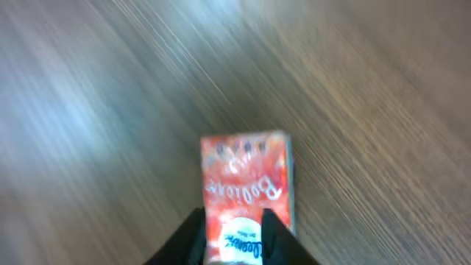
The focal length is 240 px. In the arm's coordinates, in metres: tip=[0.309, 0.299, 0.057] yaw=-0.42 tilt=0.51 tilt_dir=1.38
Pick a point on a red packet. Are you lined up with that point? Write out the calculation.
Red packet: at (247, 159)
Going straight down, the gripper lands at: (240, 200)
Gap right in the image ≈ 0.003 m
Gap up in the image ≈ 0.022 m
Image right, in the arm's axes = (cos(yaw), sin(yaw)) = (cos(-0.42), sin(-0.42)) = (0.913, -0.408)
Image up, in the arm's axes = (-sin(yaw), cos(yaw)) = (0.408, 0.913)
Move = gap right · image right + gap up · image up = 0.003 · (0.913, -0.408) + 0.022 · (0.408, 0.913) = (0.012, 0.019) m
New position = tip + move = (0.309, 0.299) + (0.012, 0.019) = (0.321, 0.318) m
Length of the move = √(0.012² + 0.019²) = 0.022 m
Lined up (within 0.02 m)? 0.022 ≥ 0.02, so no
